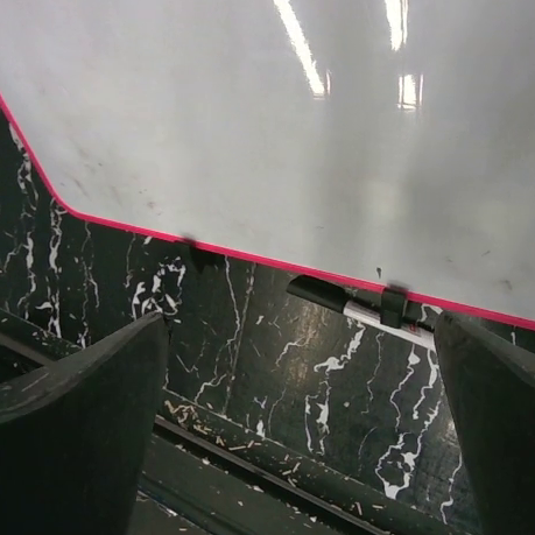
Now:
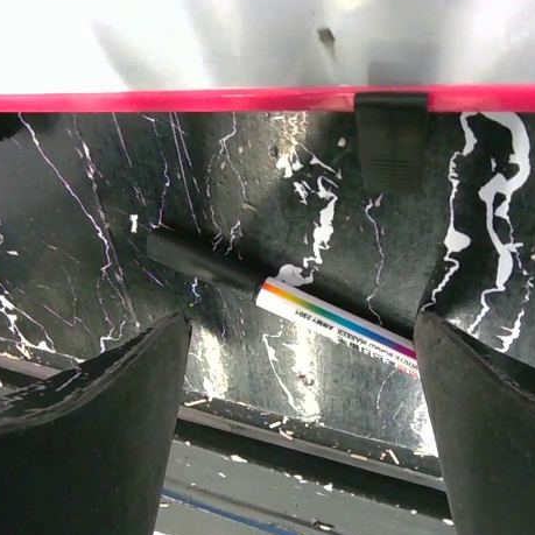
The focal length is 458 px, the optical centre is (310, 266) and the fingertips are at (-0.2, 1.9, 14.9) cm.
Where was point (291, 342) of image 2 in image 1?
[321, 402]
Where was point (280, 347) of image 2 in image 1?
[314, 405]
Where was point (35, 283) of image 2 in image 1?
[180, 340]
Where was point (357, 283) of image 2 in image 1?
[364, 373]
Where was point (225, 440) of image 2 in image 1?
[251, 476]
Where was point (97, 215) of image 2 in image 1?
[241, 311]
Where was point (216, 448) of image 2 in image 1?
[244, 479]
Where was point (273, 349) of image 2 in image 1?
[309, 405]
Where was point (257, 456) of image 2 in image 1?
[271, 489]
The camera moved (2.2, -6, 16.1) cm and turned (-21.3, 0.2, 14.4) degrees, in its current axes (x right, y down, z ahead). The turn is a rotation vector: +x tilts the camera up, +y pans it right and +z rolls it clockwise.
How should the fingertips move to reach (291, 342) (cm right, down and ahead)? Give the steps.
Same point in image 1: (321, 402)
Lens distortion: small
Without the rotation = (321, 402) rotated by (21.3, -0.2, -14.4) degrees = (330, 223)
Shift in y = 223 - 342 = -119 px
Pixels from centre = 223 - 266 = -43 px
Depth = (focal length × move down - pixels from centre × move ahead) / shift = (458 × (-6) - (-43) × 16.1) / (-119) = (-2748 - (-692.3)) / (-119) = -2055.7 / (-119) = 17.3 cm
Right of the camera = (x - centre x) × depth / focal length = (291 - 310) × 17.3 / 458 = -0.7 cm
Down from the camera = (y - centre y) × depth / focal length = (342 - 266) × 17.3 / 458 = 2.9 cm
Offset = (right, down, depth) - fingertips = (-0.7, 2.9, 17.3) - (-0.2, 1.9, 14.9) = (-0.5, 1.0, 2.4) cm
Would closing now pinch that exact spot? no
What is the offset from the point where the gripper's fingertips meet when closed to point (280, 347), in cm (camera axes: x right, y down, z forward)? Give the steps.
Same point in image 1: (314, 405)
Lens distortion: small
Without the rotation = (314, 405) rotated by (21.3, -0.2, -14.4) degrees = (324, 227)
Shift in y = 227 - 347 = -120 px
Pixels from centre = 227 - 266 = -39 px
Depth = (focal length × move down - pixels from centre × move ahead) / shift = (458 × (-6) - (-39) × 16.1) / (-120) = (-2748 - (-627.9)) / (-120) = -2120.1 / (-120) = 17.7 cm
Right of the camera = (x - centre x) × depth / focal length = (280 - 310) × 17.7 / 458 = -1.2 cm
Down from the camera = (y - centre y) × depth / focal length = (347 - 266) × 17.7 / 458 = 3.1 cm
Offset = (right, down, depth) - fingertips = (-1.2, 3.1, 17.7) - (-0.2, 1.9, 14.9) = (-1.0, 1.2, 2.8) cm
Would closing now pinch that exact spot? no
